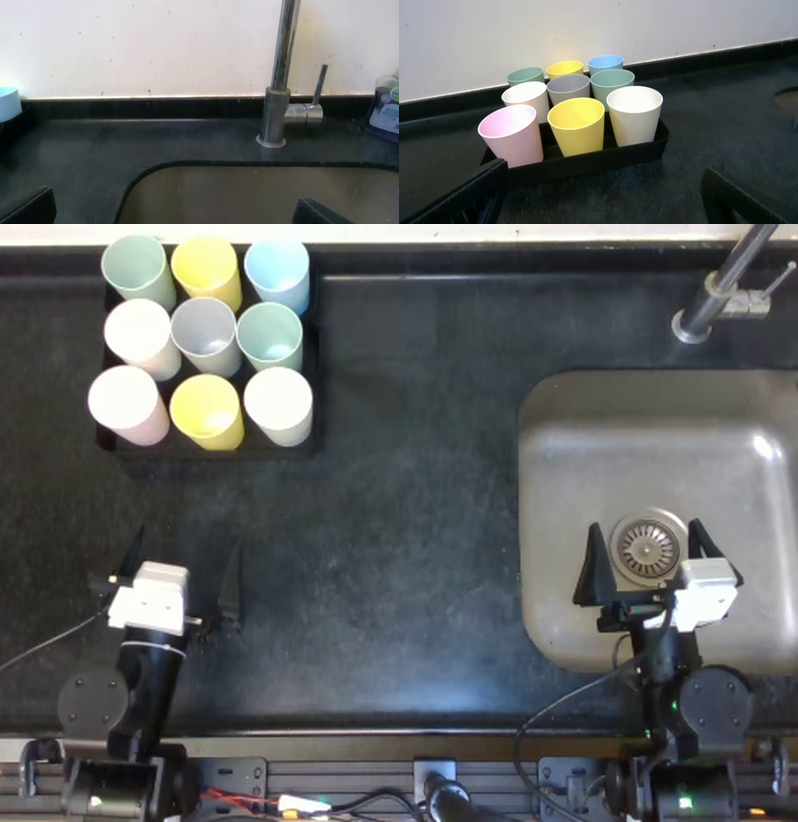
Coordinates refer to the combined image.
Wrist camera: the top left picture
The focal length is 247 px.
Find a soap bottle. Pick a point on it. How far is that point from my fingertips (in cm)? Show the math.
Where the fingertips would meet: at (174, 207), depth: about 9.7 cm
Soap bottle: at (393, 105), depth: about 40.3 cm
Ahead = object depth - fingertip depth = 40.3 - 9.7 = 30.6 cm
Right of the fingertips: about 36.2 cm
Down from the fingertips: about -5.8 cm
Distance = sqrt(ahead^2 + right^2 + down^2) = sqrt(30.6^2 + 36.2^2 + (-5.8)^2) = 47.8 cm
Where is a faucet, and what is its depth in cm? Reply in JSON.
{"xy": [285, 64], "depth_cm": 36.2}
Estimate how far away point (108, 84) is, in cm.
50.8
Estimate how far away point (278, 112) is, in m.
0.38
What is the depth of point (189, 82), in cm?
49.6
